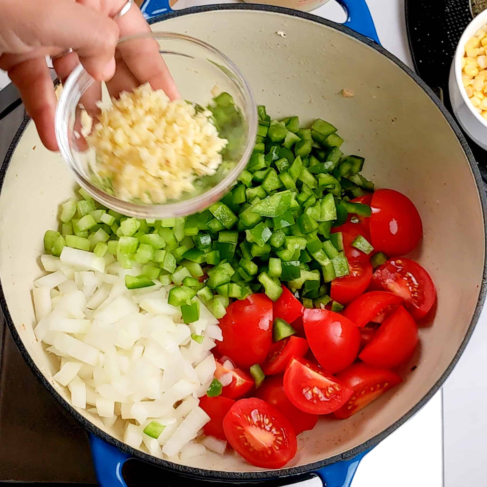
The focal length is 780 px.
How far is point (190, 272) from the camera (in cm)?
45.5
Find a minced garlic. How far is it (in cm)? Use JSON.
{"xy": [153, 146], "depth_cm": 37.9}
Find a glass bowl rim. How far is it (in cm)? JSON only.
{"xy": [159, 208], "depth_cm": 39.0}
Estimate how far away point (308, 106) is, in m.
0.478
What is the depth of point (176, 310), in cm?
44.6
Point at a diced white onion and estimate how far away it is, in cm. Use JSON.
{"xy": [186, 431], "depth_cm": 42.7}
